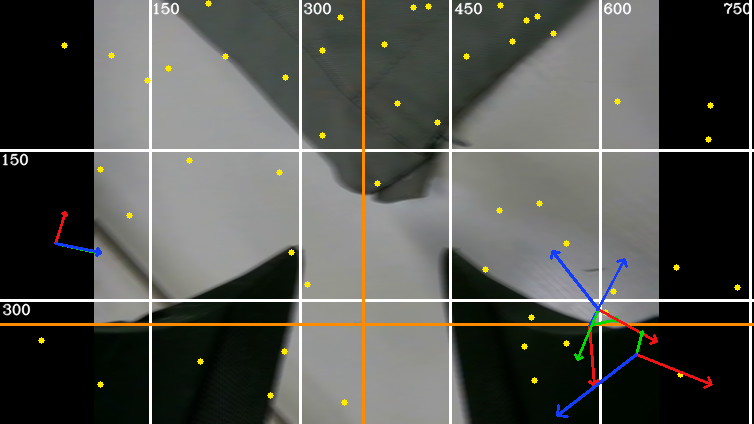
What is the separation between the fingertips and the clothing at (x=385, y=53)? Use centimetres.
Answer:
I'd put it at 9.5 centimeters.
